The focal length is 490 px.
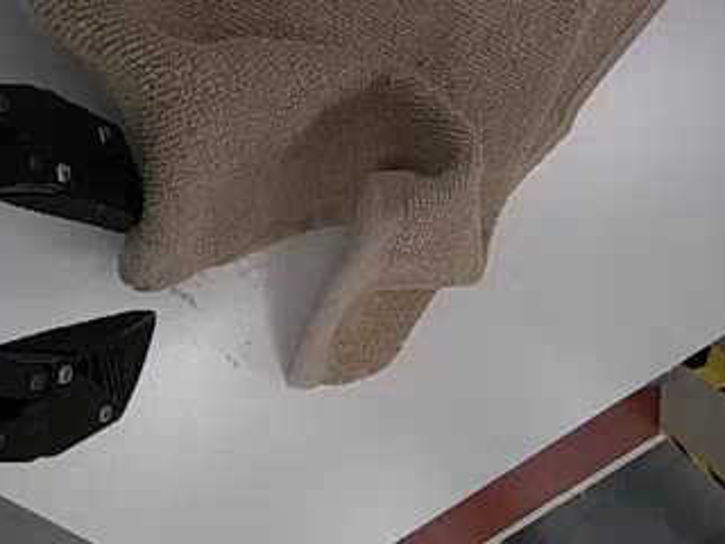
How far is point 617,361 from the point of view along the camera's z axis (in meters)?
0.403

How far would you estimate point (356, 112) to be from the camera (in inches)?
7.06

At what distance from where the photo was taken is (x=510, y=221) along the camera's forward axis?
27.6 cm

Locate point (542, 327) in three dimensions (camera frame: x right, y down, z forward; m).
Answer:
(0.120, 0.037, 0.341)

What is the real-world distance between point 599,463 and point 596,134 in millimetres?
2738

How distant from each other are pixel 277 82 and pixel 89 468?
0.222 meters

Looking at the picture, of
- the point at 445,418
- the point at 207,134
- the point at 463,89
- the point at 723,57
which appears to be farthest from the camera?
the point at 445,418

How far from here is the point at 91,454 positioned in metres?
0.243

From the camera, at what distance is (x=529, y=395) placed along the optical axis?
0.380 metres

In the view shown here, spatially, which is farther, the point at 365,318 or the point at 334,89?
the point at 365,318

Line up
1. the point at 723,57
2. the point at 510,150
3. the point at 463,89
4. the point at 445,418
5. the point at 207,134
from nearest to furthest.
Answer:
the point at 207,134, the point at 463,89, the point at 510,150, the point at 723,57, the point at 445,418

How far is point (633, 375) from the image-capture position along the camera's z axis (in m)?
0.426

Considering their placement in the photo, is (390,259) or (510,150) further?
(510,150)

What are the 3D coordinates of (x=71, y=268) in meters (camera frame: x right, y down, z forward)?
(-0.119, -0.001, 0.191)

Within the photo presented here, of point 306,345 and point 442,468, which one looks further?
point 442,468

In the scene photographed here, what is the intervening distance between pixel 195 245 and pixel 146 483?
170 millimetres

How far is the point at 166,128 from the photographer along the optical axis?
141mm

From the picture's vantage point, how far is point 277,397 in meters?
0.276

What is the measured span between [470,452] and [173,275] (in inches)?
11.52

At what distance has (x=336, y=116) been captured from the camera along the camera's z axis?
0.583ft

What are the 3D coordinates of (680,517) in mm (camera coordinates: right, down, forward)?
(2187, 1700, 3572)

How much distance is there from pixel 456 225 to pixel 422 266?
0.023 m

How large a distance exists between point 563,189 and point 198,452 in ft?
0.826
